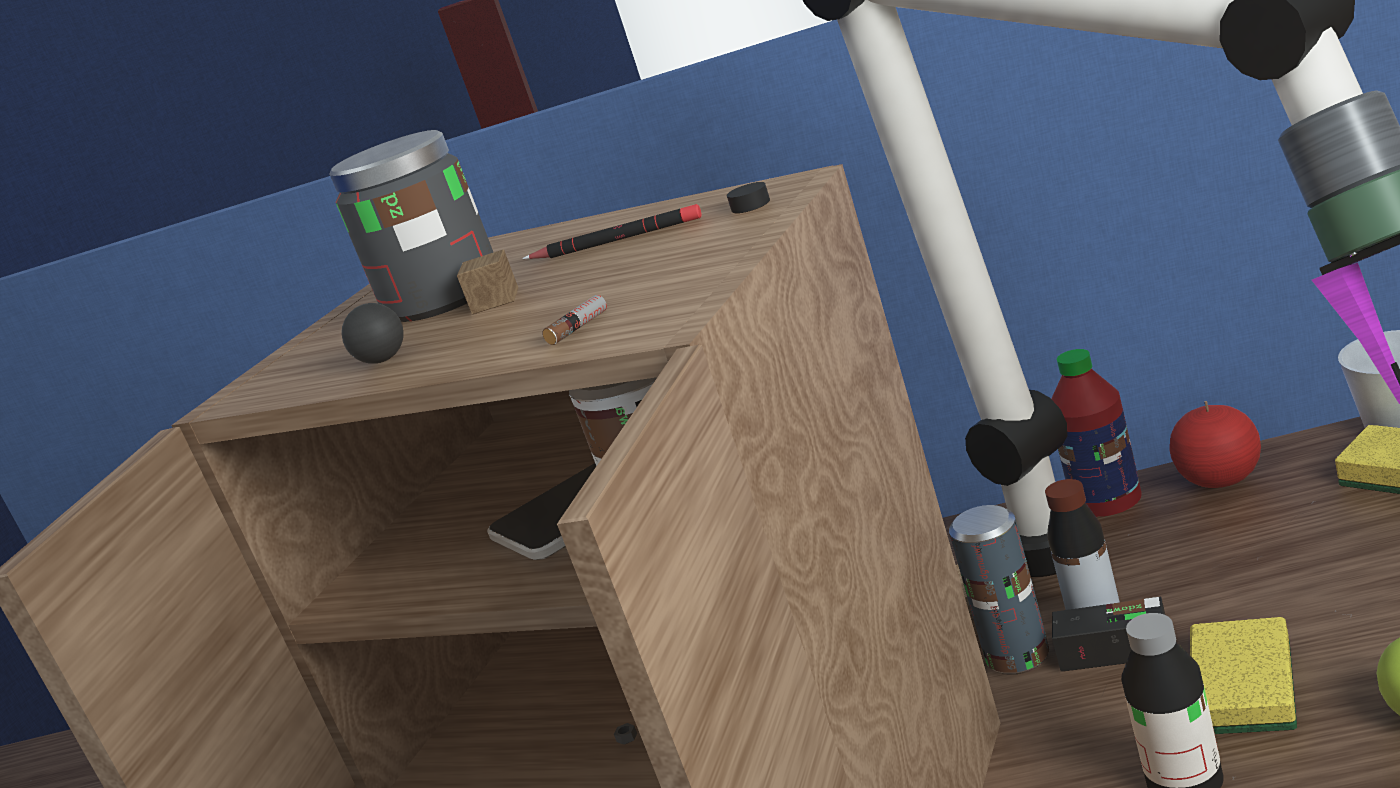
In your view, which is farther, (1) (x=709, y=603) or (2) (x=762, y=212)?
(2) (x=762, y=212)

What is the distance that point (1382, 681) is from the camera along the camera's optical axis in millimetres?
971

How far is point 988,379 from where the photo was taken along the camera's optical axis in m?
1.235

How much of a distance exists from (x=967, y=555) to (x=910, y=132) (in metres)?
0.346

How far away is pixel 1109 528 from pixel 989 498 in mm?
463

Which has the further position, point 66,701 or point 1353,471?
point 1353,471

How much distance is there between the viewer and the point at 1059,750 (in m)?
1.068

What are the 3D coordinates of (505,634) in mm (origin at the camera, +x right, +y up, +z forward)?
(-154, -191, 1139)

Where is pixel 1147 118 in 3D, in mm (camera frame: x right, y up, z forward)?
(496, 305, 1592)

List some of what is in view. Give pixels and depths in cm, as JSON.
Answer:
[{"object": "ball", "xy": [372, 333], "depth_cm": 84.3}, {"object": "battery", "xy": [574, 319], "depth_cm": 79.6}]

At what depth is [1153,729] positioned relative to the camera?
0.960 m

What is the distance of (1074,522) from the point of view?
45.11 inches

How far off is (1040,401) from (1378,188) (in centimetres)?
39.3

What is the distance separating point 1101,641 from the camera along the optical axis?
44.58 inches

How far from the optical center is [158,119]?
13.239 feet

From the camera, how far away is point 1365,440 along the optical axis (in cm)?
127.3

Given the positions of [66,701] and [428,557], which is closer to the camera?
[66,701]

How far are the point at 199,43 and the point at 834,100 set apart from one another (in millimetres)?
3124
